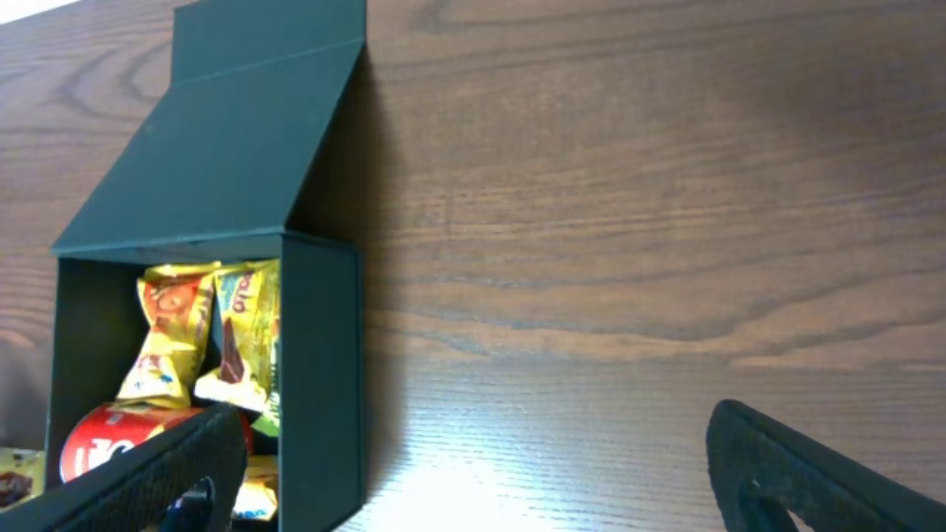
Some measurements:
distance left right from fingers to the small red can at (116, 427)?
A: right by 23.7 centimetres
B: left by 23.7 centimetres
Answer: B
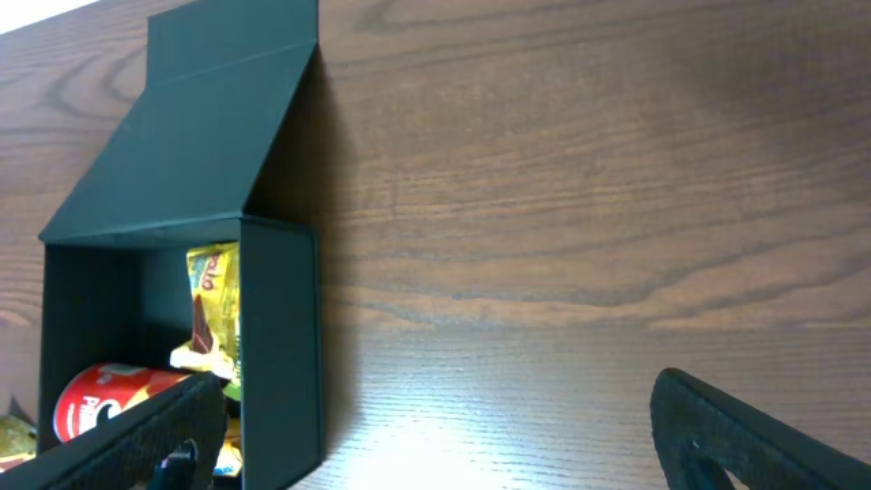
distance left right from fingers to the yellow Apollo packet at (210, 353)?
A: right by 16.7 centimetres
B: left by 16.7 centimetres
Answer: B
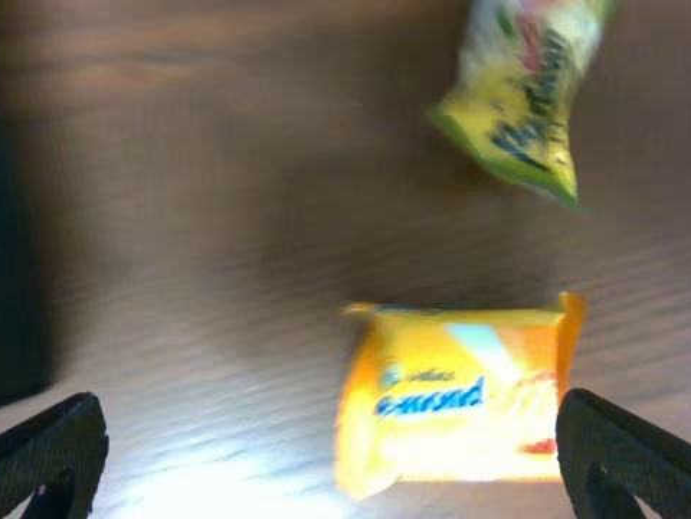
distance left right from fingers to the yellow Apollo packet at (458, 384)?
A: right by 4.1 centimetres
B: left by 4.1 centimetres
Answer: A
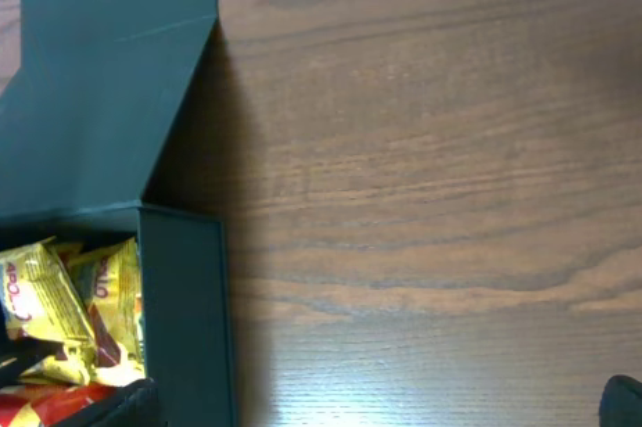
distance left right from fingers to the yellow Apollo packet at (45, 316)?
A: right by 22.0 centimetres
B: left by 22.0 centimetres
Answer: B
